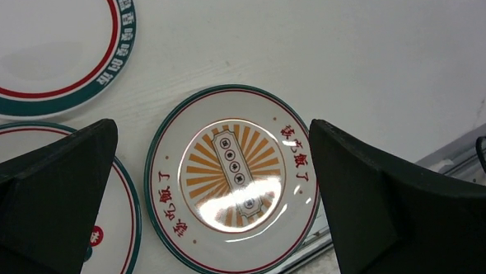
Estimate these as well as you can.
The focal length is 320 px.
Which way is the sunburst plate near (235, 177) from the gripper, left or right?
right
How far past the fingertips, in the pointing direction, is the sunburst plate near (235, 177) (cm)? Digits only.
6.6
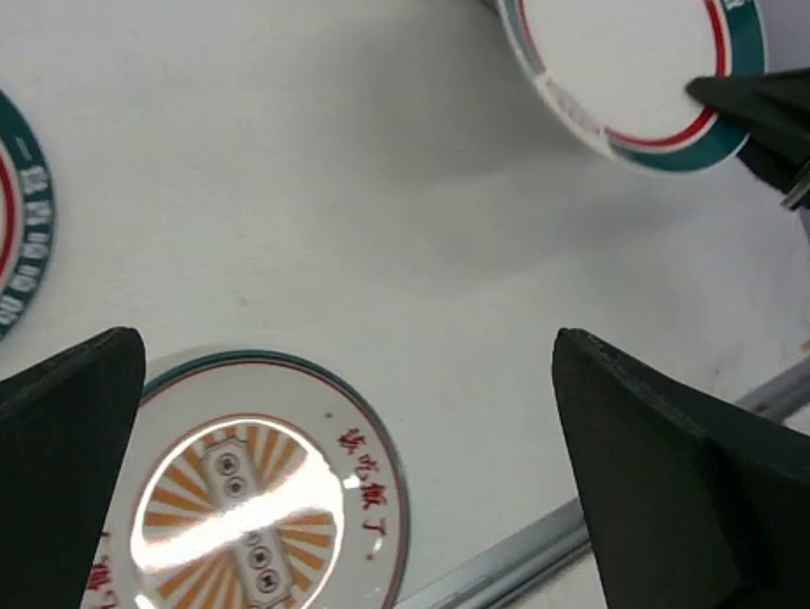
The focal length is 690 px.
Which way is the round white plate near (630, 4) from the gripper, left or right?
right
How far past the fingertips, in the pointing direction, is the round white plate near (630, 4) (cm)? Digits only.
29.7
